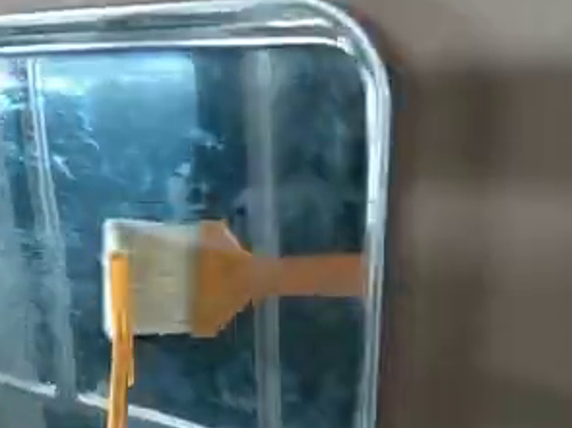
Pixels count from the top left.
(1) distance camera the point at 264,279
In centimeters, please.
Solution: About 24 centimeters.
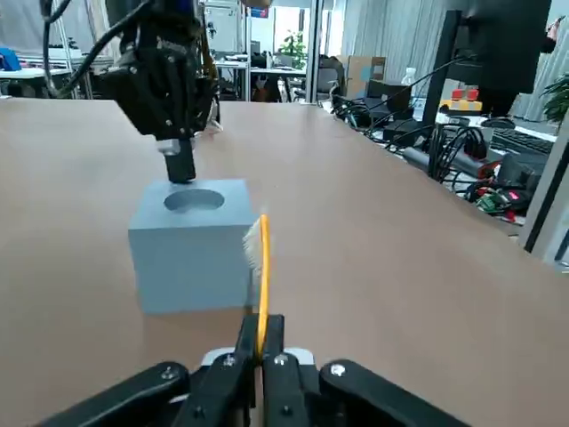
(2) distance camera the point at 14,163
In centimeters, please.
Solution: About 58 centimeters.
